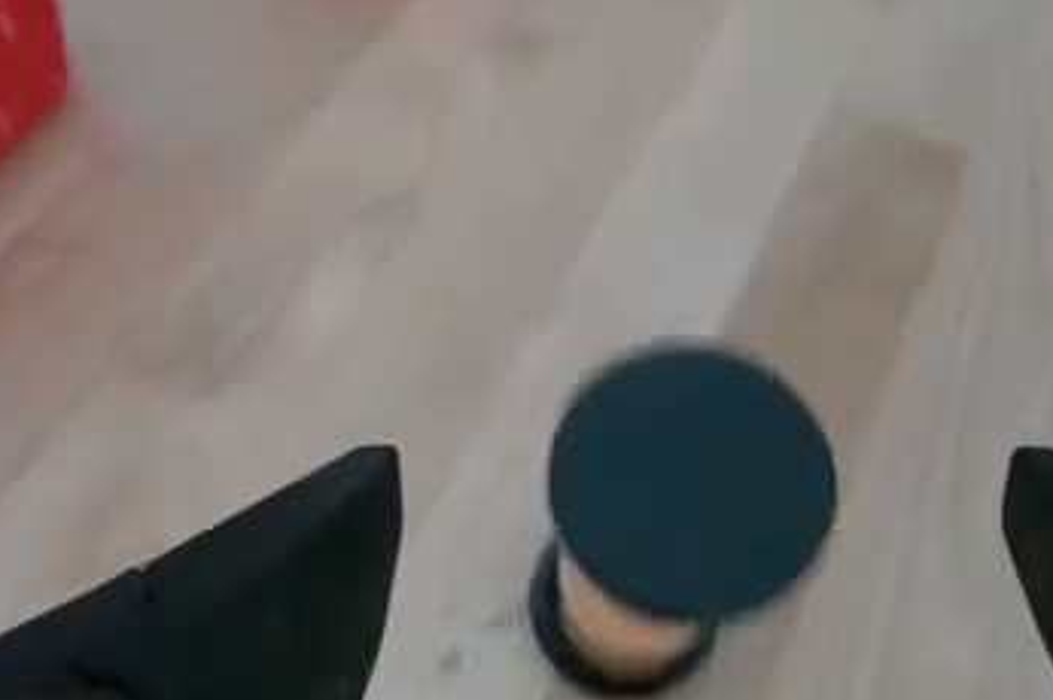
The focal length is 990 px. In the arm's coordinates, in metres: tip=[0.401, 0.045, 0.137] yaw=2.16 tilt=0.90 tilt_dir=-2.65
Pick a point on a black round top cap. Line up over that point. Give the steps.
Black round top cap: at (695, 482)
Going straight down, the gripper lands at: (644, 585)
Error right in the picture ≈ 0.008 m
Error up in the picture ≈ 0.016 m
Picture right, in the arm's axes = (cos(yaw), sin(yaw)) = (cos(2.16), sin(2.16)) = (-0.556, 0.831)
Picture up, in the arm's axes = (-sin(yaw), cos(yaw)) = (-0.831, -0.556)
Move = error right × picture right + error up × picture up = 0.008 × (-0.556, 0.831) + 0.016 × (-0.831, -0.556) = (-0.018, -0.002) m
Target = tip + move = (0.401, 0.045) + (-0.018, -0.002) = (0.383, 0.043) m
Length of the move = √((-0.018)² + (-0.002)²) = 0.018 m
Lined up before moving (within 0.02 m)? 0.018 < 0.02, so yes
